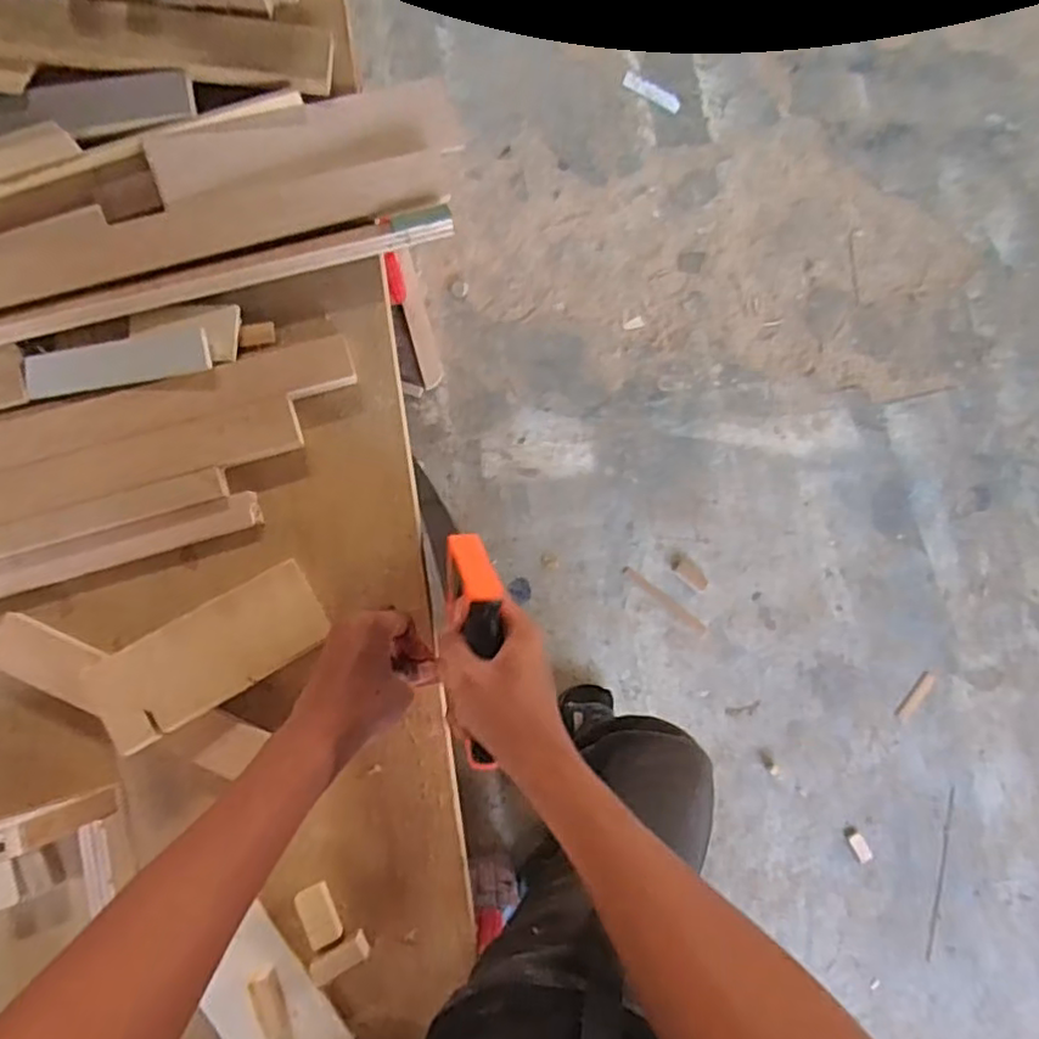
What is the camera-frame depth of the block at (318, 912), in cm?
52.4
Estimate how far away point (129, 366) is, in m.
0.57
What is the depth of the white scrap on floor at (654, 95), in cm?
150.0
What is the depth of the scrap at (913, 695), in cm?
138.6
